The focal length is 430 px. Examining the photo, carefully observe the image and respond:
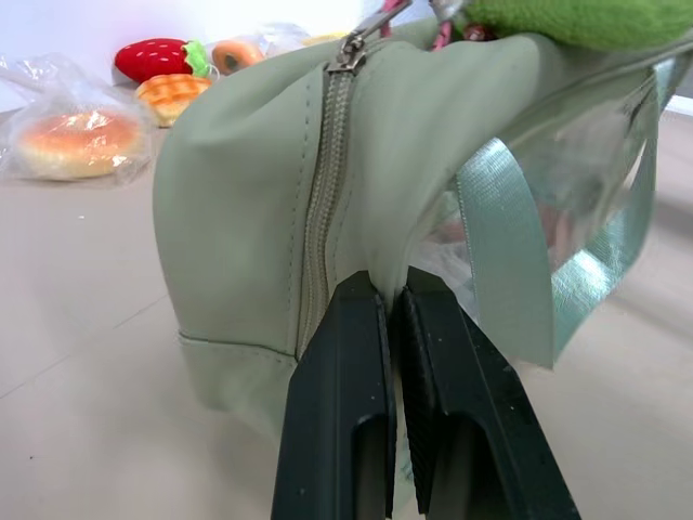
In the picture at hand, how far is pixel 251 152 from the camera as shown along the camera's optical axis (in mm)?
108

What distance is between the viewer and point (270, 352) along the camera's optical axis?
0.442 feet

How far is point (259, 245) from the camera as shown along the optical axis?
0.120m

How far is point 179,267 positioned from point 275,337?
0.119 ft

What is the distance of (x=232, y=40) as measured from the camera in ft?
1.941

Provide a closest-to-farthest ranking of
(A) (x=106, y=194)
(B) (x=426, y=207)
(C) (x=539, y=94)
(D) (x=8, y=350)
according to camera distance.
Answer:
(B) (x=426, y=207) → (C) (x=539, y=94) → (D) (x=8, y=350) → (A) (x=106, y=194)

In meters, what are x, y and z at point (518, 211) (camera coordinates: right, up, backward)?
(0.045, 0.013, -0.114)

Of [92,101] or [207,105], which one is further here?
[92,101]

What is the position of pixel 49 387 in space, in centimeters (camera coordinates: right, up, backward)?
(-15.1, -6.4, -21.2)

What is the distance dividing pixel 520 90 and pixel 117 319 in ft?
0.797

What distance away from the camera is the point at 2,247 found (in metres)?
0.296

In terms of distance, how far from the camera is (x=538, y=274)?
126mm

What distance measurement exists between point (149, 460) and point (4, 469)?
6.0 centimetres

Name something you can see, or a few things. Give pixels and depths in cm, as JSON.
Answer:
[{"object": "zipper", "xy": [326, 164], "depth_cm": 10.4}]

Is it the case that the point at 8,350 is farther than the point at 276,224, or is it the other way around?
the point at 8,350

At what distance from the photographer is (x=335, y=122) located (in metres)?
0.101

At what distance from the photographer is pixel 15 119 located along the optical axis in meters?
0.380

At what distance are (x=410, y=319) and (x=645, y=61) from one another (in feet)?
0.344
